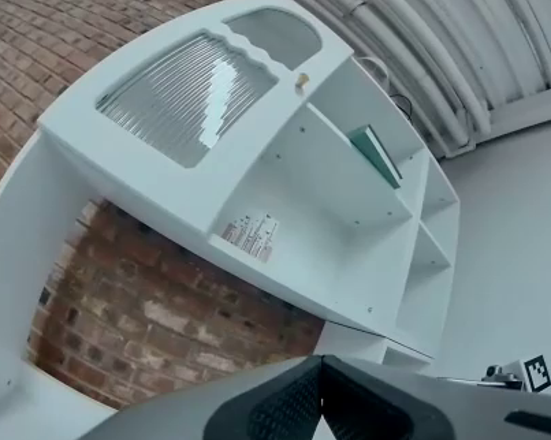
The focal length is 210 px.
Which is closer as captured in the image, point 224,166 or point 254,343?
point 224,166

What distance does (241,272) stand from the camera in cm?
39.8

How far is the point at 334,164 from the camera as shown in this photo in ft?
1.604

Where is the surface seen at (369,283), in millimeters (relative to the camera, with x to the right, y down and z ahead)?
(239, 160, 471)

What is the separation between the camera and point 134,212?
1.297 feet

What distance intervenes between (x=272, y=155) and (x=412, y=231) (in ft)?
1.398

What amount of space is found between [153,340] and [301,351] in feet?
1.427

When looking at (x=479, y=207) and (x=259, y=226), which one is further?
(x=479, y=207)

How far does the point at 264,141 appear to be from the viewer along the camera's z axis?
0.314 meters

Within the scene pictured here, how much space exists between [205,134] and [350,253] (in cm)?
51.0

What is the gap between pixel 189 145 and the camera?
0.923 ft

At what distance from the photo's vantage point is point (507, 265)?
549mm

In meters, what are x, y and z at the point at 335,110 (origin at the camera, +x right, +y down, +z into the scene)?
(0.198, -0.399, 0.691)

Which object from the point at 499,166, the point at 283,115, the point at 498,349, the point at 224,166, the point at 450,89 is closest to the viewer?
the point at 224,166

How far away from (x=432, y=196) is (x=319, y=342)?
0.739 metres

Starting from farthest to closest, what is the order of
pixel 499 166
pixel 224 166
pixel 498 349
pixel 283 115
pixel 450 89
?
1. pixel 450 89
2. pixel 499 166
3. pixel 498 349
4. pixel 283 115
5. pixel 224 166

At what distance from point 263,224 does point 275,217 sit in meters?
0.123

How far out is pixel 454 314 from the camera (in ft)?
2.142

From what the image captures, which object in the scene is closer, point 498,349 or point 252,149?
point 252,149

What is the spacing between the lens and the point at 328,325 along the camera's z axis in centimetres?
52.6

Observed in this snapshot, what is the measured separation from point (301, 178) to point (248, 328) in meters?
0.458

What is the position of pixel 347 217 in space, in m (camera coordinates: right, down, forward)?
(0.231, -0.011, 0.641)

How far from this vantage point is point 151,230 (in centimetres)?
51.4
